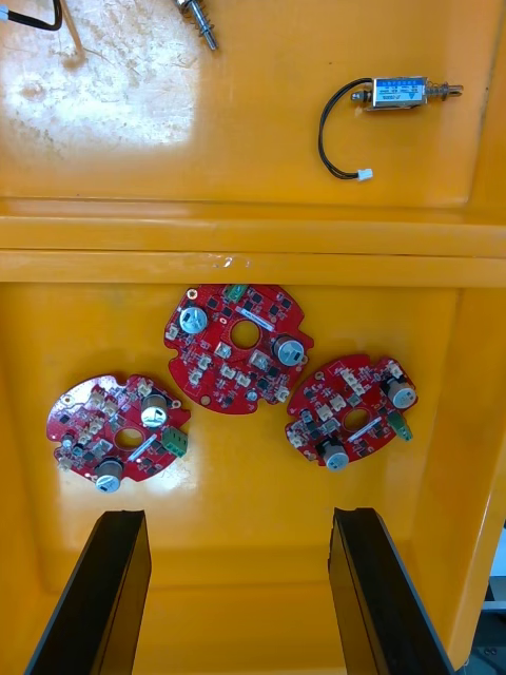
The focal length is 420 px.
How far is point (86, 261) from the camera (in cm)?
18.9
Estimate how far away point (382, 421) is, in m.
0.293
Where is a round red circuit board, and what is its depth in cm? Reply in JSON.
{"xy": [139, 427], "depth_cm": 28.1}
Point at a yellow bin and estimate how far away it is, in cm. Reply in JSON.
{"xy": [120, 165], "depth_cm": 23.5}
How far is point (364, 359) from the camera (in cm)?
27.3
